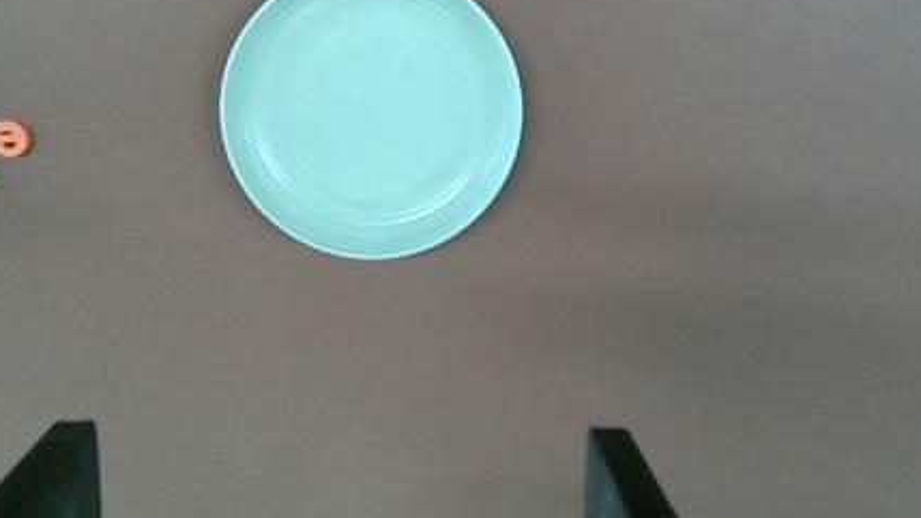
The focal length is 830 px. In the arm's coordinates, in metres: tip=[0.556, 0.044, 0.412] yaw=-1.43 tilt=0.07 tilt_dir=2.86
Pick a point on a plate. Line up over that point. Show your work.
Plate: at (372, 97)
Going straight down, the gripper lands at: (400, 121)
Error right in the picture ≈ -0.019 m
Error up in the picture ≈ 0.017 m
Picture right, in the arm's axes = (cos(yaw), sin(yaw)) = (cos(-1.43), sin(-1.43)) = (0.140, -0.990)
Picture up, in the arm's axes = (-sin(yaw), cos(yaw)) = (0.990, 0.140)
Move = error right × picture right + error up × picture up = -0.019 × (0.140, -0.990) + 0.017 × (0.990, 0.140) = (0.014, 0.021) m
Target = tip + move = (0.556, 0.044) + (0.014, 0.021) = (0.570, 0.065) m
Length of the move = √(0.014² + 0.021²) = 0.025 m
Lined up to begin with (within 0.02 m)? 0.025 ≥ 0.02, so no
